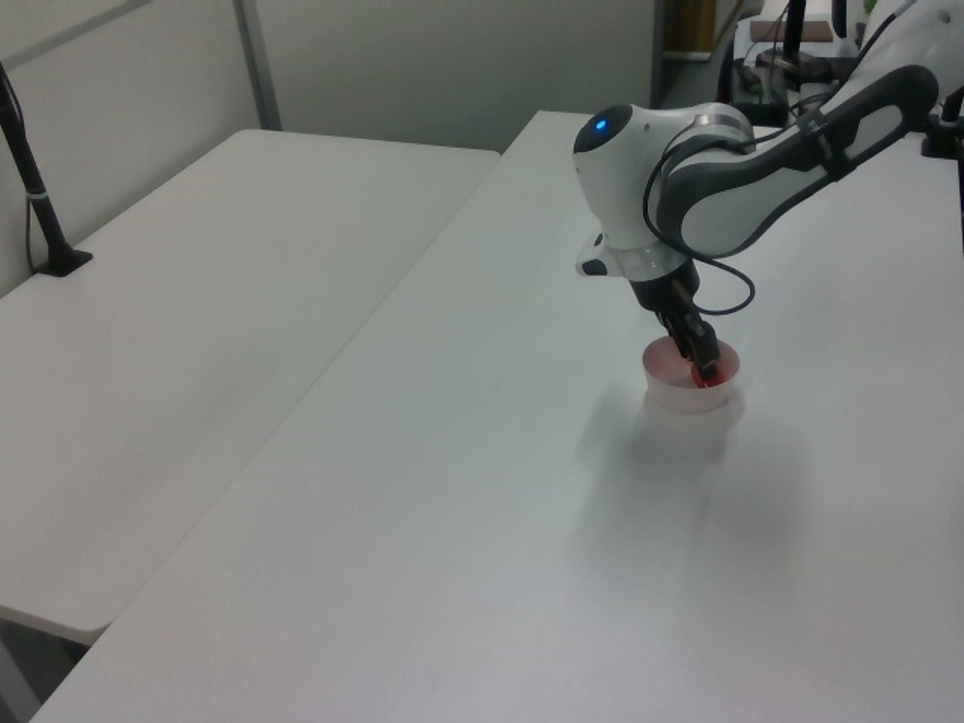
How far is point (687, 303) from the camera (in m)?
1.033
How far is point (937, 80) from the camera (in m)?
0.783
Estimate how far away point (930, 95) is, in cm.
78.0
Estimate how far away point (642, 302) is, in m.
1.047
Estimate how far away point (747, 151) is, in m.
0.878
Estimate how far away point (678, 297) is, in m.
1.025
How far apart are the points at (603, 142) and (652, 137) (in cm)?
5.1
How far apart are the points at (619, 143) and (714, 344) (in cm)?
27.1
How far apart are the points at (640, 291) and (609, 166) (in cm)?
17.4
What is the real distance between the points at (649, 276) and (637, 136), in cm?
16.2
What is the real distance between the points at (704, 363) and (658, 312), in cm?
8.2
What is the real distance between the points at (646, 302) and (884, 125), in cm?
32.5
